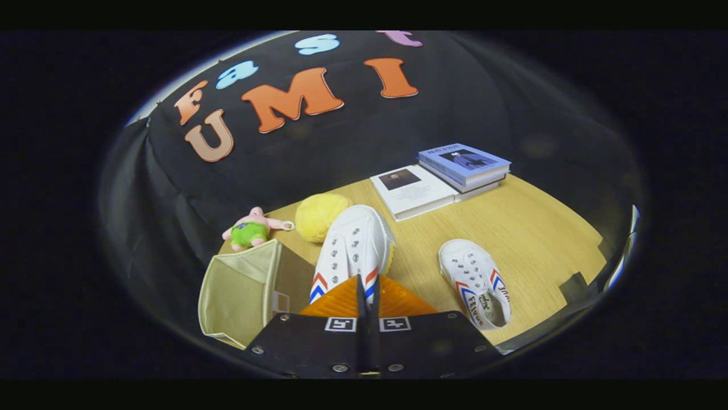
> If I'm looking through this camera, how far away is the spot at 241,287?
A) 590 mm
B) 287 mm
B) 287 mm
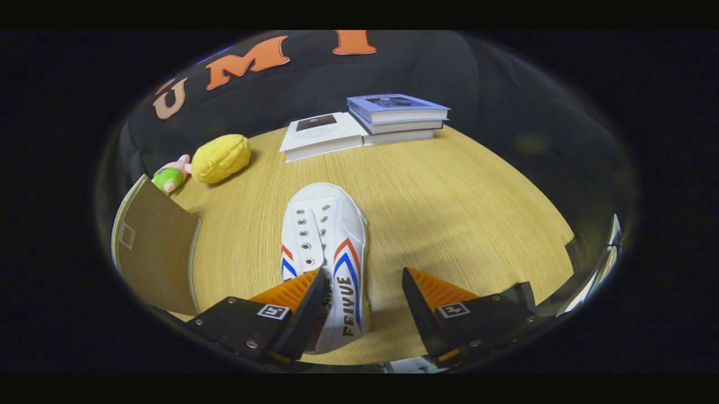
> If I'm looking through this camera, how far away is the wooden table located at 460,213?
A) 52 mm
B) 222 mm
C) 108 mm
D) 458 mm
B) 222 mm
